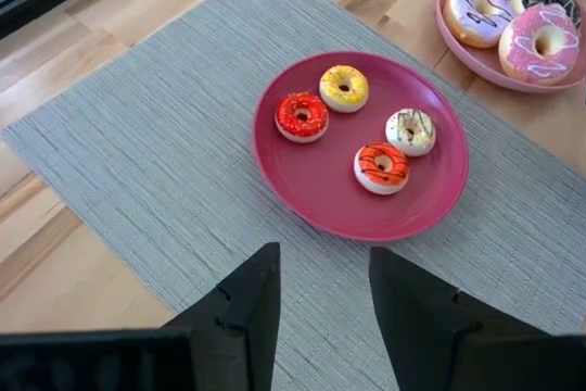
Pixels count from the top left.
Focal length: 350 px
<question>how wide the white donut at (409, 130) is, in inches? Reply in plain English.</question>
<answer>The real-world width of the white donut at (409, 130) is close to 2 inches.</answer>
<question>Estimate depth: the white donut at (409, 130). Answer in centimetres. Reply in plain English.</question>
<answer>The depth of the white donut at (409, 130) is 35 centimetres.</answer>
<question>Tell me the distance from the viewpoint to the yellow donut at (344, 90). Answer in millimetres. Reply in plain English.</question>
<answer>The yellow donut at (344, 90) lies at roughly 361 millimetres from the camera.</answer>
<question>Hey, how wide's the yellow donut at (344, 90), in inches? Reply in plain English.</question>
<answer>The span of the yellow donut at (344, 90) from edge to edge is 2 inches.</answer>
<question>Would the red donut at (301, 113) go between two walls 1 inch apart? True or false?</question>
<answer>False</answer>
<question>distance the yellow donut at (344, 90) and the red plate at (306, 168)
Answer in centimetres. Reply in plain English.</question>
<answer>The distance of the yellow donut at (344, 90) from the red plate at (306, 168) is about 10 centimetres.</answer>
